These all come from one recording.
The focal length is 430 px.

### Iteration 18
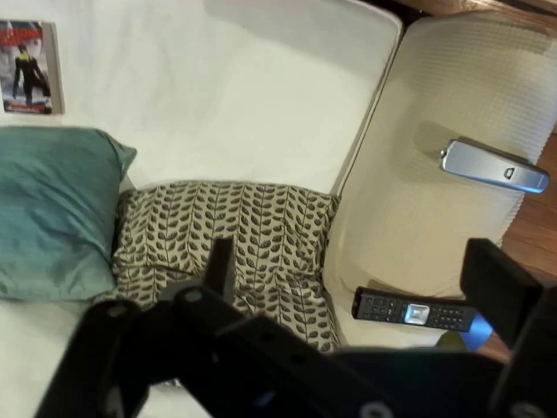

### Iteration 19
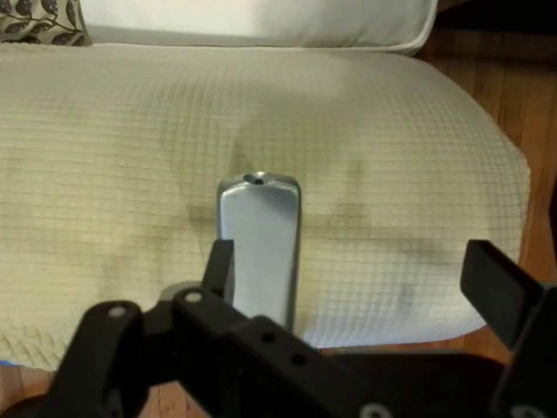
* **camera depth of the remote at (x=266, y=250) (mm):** 237
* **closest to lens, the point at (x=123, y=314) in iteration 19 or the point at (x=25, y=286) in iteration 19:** point at (x=123, y=314) in iteration 19
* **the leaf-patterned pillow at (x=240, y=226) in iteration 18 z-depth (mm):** 762
